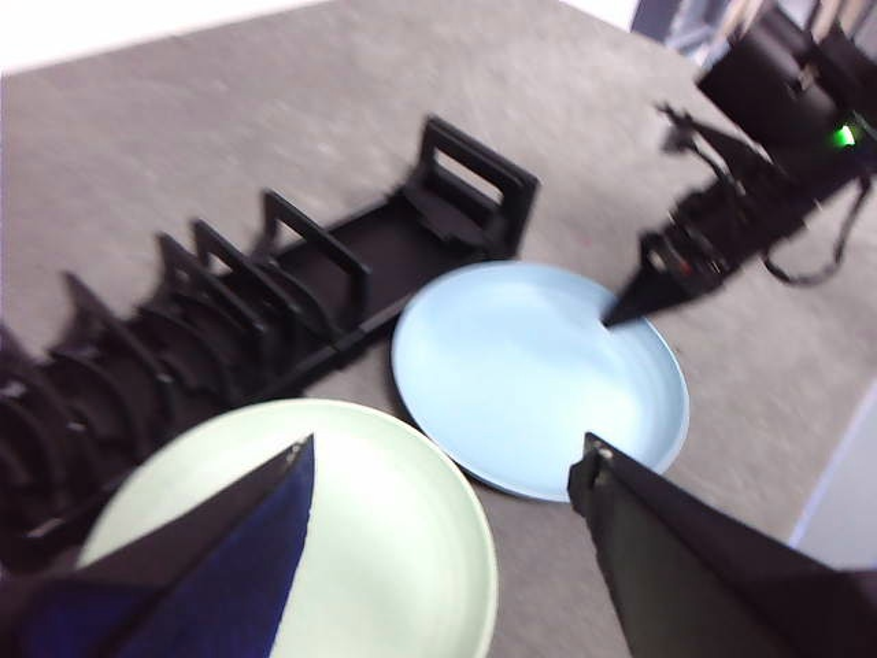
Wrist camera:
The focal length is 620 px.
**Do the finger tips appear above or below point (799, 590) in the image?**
Above

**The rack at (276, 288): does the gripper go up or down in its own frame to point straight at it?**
Down

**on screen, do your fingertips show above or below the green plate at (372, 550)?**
Above

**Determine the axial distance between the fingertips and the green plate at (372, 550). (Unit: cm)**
16.6 centimeters

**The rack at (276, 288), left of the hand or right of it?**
Left

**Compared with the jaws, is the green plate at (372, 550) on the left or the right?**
Left

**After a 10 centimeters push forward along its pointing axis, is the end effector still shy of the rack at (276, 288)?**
Yep

